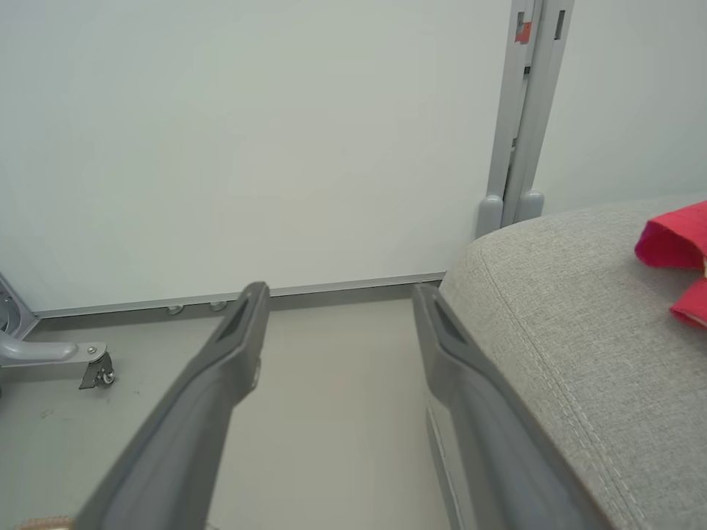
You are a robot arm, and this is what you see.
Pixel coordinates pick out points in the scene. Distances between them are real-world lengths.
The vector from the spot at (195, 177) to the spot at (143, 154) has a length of 8 centimetres.
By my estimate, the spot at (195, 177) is 57 centimetres from the camera.
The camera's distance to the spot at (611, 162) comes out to 61 centimetres.
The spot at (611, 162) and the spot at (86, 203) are 88 centimetres apart.
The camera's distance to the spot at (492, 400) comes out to 7 centimetres.
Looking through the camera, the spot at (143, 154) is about 54 centimetres away.
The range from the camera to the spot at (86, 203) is 57 centimetres.
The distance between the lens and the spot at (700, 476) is 17 centimetres.
